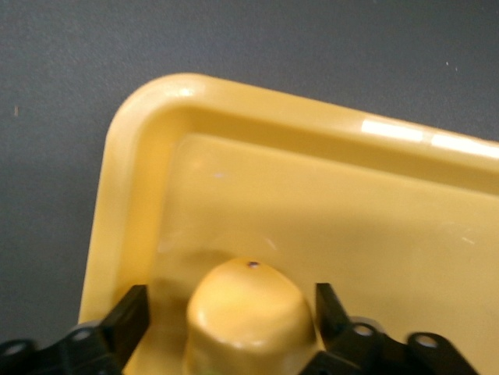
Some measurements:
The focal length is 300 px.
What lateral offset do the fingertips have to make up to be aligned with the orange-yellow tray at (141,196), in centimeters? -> 4.5 centimeters to the left
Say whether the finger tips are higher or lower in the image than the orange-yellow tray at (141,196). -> lower
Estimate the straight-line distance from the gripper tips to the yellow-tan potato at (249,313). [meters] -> 0.035 meters
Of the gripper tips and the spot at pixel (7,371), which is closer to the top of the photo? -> the gripper tips
